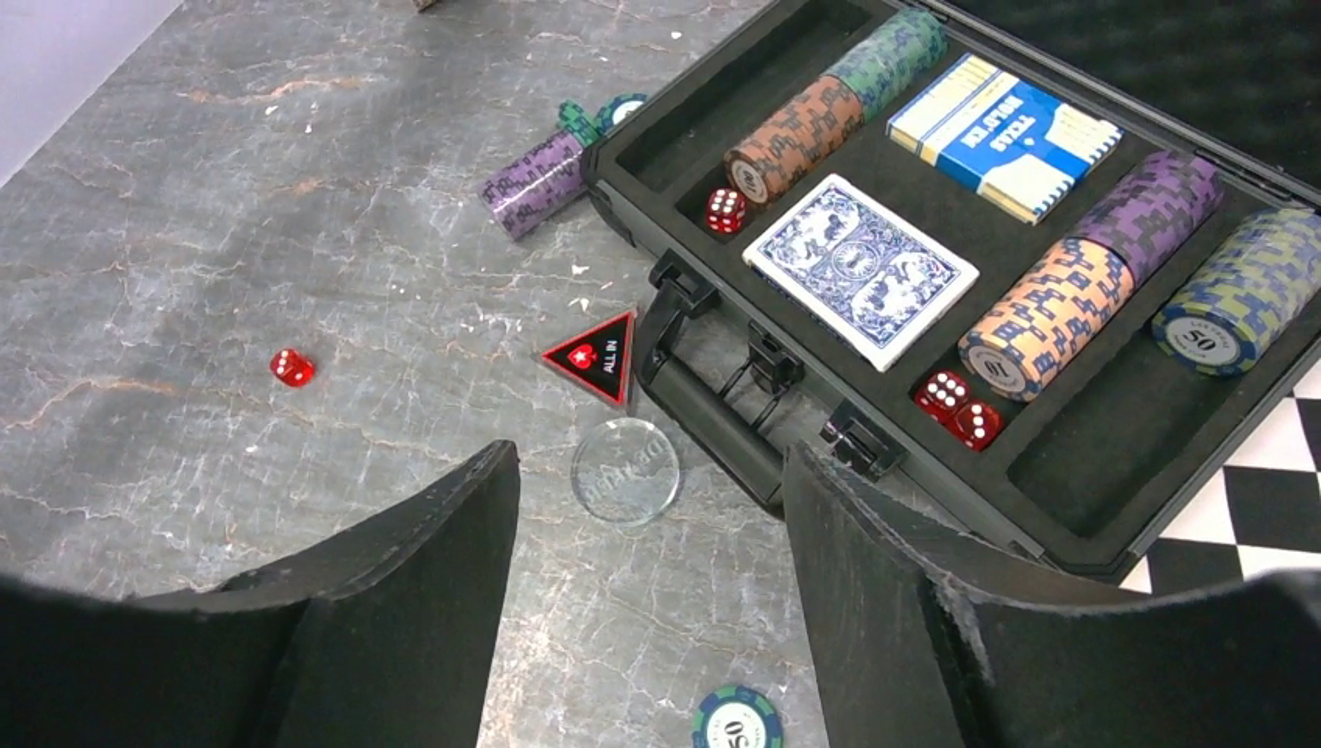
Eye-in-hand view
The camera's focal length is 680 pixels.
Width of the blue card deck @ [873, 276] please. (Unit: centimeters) 8.9 cm
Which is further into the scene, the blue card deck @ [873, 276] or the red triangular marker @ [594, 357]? the red triangular marker
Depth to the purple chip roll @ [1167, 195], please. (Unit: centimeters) 29.7 cm
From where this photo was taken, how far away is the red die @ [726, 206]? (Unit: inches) 14.2 in
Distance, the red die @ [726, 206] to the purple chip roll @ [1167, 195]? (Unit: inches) 7.9 in
